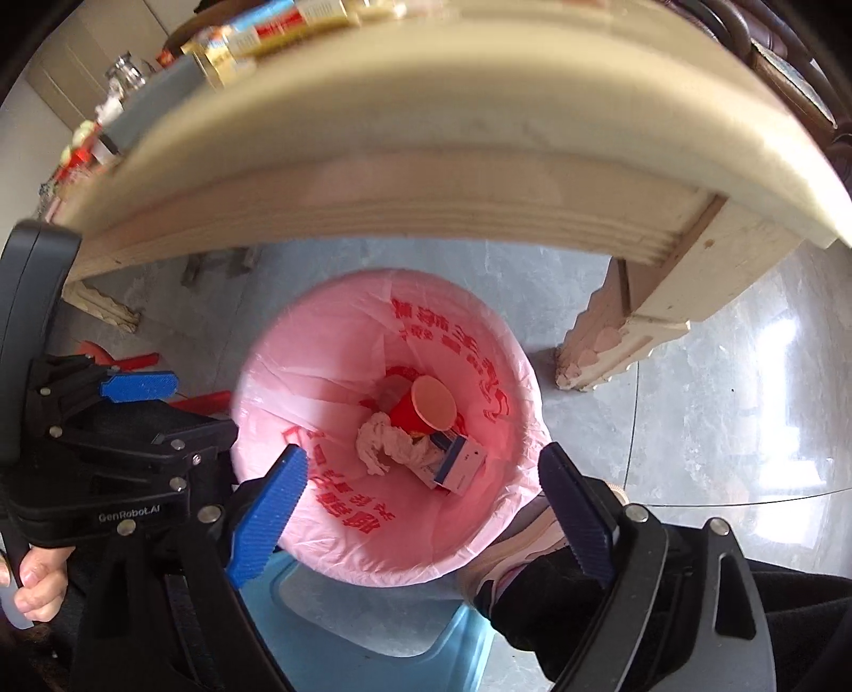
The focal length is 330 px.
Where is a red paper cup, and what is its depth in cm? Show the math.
Location: (423, 404)
Edges: (409, 433), (446, 387)
Size in pixels = √((446 - 409)² + (433 - 387)²) = 59 px
True size ≈ 8.0 cm
Depth = focal length × true size / size in pixels = 330 × 8.0 / 59 = 44.7 cm
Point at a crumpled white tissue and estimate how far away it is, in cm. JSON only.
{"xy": [381, 436], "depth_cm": 44.5}
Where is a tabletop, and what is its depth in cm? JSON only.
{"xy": [391, 80], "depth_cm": 7.0}
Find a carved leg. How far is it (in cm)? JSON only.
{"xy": [612, 340], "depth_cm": 26.1}
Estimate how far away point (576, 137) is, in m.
0.075
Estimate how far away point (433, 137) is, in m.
0.090
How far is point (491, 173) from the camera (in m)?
0.120
